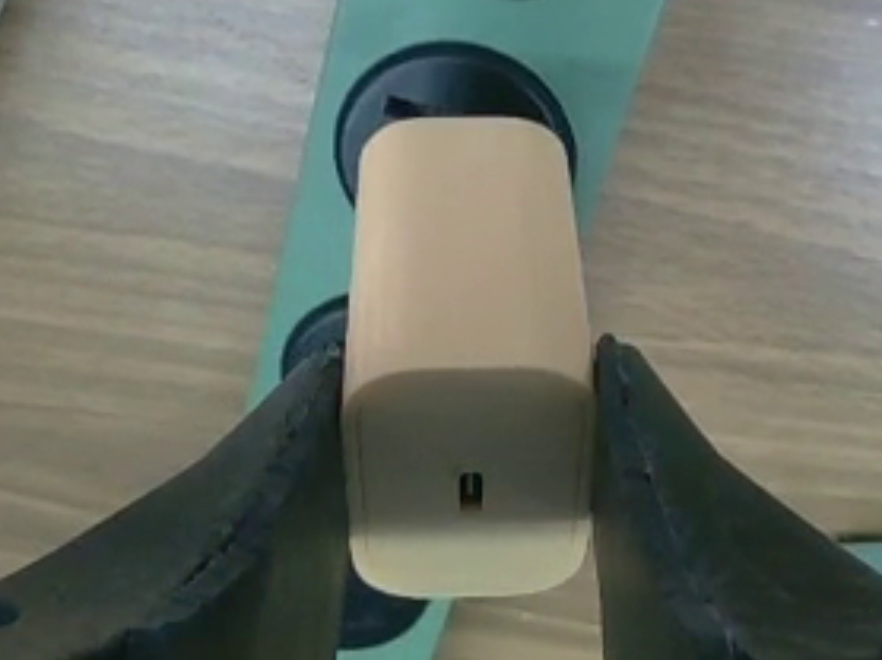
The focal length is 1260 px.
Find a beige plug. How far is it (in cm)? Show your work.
Location: (467, 341)
Edge pixels: (347, 356), (591, 356)
Span in the image = 591 - 347 = 244 px
True span ~ 2.6 cm
Distance = focal length * true span / span in the image = 1260 * 2.6 / 244 = 13.4 cm
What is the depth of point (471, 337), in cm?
13.1
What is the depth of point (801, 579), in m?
0.08
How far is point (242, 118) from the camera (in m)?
0.23
